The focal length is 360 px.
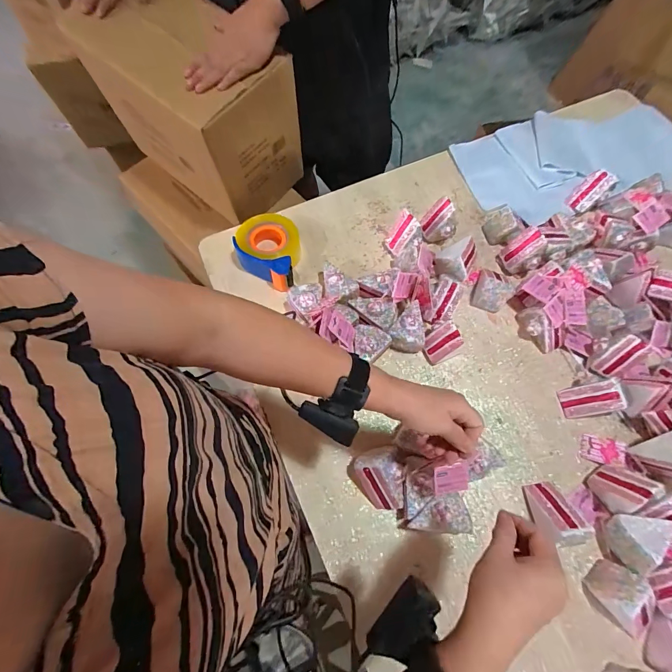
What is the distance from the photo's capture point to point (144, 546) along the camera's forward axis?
0.665 ft

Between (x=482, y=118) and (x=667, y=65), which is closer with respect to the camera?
(x=667, y=65)

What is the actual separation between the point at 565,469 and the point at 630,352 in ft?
0.715

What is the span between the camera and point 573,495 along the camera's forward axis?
561mm

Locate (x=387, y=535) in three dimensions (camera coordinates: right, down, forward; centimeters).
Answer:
(8.0, 30.7, 54.8)

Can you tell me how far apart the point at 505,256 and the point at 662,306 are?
27.3 cm

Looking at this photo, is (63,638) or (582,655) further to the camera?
(582,655)

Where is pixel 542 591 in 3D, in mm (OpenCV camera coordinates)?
(171, 211, 294)

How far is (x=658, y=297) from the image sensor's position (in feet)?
2.064

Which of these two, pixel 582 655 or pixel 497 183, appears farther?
pixel 497 183

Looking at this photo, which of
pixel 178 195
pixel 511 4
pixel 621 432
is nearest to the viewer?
pixel 621 432

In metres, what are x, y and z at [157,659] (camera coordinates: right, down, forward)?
(-0.093, 0.169, 0.186)

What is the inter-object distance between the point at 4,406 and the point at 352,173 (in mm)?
1097

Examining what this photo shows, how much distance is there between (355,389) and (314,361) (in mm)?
56

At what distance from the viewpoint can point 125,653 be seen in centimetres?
17.4

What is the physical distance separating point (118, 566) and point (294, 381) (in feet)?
0.668

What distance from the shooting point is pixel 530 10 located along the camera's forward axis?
191.5 centimetres

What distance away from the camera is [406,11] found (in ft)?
5.958

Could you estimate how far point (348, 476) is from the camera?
1.914 feet

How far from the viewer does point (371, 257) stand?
0.740m

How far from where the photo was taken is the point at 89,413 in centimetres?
19.1

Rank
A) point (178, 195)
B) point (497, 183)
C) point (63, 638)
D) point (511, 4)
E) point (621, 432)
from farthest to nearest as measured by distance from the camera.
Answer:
point (511, 4), point (178, 195), point (497, 183), point (621, 432), point (63, 638)

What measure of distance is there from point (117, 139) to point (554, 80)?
2014 millimetres
